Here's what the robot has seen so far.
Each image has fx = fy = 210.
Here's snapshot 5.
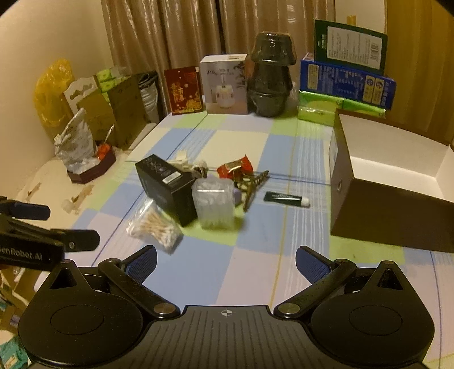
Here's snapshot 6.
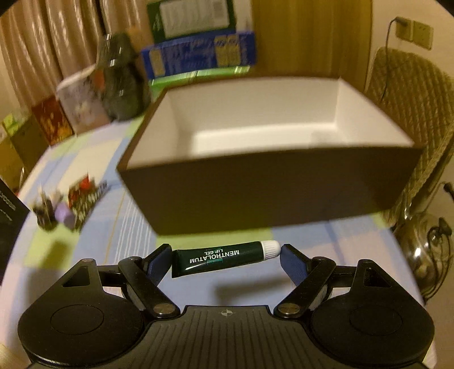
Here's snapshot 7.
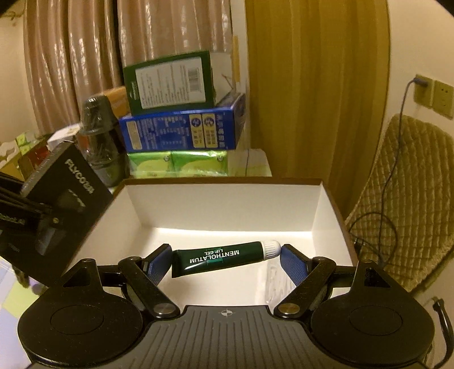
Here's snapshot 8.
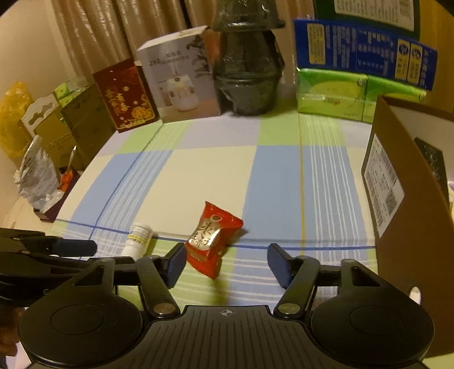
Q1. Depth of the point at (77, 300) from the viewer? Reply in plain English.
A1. The point at (77, 300) has a depth from the camera of 5.0 centimetres.

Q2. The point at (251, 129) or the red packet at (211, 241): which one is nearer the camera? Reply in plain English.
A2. Depth-wise, of the point at (251, 129) and the red packet at (211, 241), the nearer is the red packet at (211, 241).

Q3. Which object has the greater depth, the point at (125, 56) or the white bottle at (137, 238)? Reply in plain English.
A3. Given the point at (125, 56) and the white bottle at (137, 238), the farther one from the lens is the point at (125, 56).

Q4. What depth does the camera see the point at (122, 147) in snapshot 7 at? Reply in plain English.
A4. The scene depth at the point at (122, 147) in snapshot 7 is 50.5 centimetres.

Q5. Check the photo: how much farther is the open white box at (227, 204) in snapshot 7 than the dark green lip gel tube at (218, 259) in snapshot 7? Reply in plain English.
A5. The extra depth of the open white box at (227, 204) in snapshot 7 over the dark green lip gel tube at (218, 259) in snapshot 7 is 21.8 centimetres.

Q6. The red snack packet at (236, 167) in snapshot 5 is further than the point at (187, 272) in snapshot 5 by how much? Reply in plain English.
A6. The red snack packet at (236, 167) in snapshot 5 is more remote from the camera than the point at (187, 272) in snapshot 5 by 12.4 centimetres.

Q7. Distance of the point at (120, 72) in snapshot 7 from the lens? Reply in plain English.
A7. The point at (120, 72) in snapshot 7 appears at a camera distance of 116.1 centimetres.

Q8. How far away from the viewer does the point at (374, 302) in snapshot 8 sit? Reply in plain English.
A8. The distance from the camera to the point at (374, 302) in snapshot 8 is 5.1 centimetres.

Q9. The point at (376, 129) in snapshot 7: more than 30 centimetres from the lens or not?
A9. Yes

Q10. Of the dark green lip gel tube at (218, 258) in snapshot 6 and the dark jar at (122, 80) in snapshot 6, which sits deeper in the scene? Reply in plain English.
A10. In terms of distance to the camera, between the dark green lip gel tube at (218, 258) in snapshot 6 and the dark jar at (122, 80) in snapshot 6 the larger belongs to the dark jar.

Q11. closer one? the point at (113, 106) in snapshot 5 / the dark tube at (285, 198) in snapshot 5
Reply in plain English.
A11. When the point at (113, 106) in snapshot 5 and the dark tube at (285, 198) in snapshot 5 are compared by distance to the camera, the closer is the dark tube at (285, 198) in snapshot 5.

